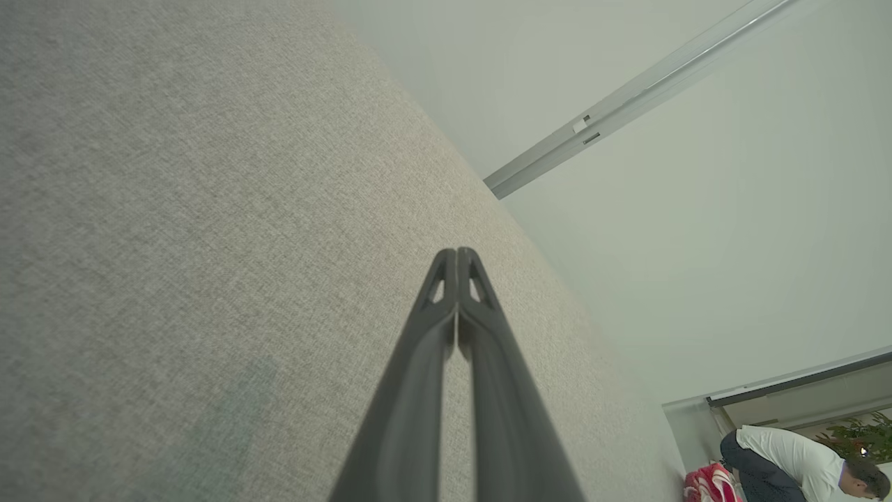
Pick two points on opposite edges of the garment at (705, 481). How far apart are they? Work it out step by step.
Physical size: about 6.7 cm
Edge pixels: (684, 481), (734, 481)
Size in the image = 734 - 684 = 50 px
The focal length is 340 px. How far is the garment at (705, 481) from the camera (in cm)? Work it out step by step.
Distance from the camera = focal length * physical size / size in the image = 340 * 6.7 / 50 = 45.6 cm
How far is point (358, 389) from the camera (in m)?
0.166
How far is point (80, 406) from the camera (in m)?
0.097
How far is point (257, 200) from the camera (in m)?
0.171
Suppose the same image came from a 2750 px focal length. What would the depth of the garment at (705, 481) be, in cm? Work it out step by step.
Distance from the camera = focal length * physical size / size in the image = 2750 * 6.7 / 50 = 368.5 cm
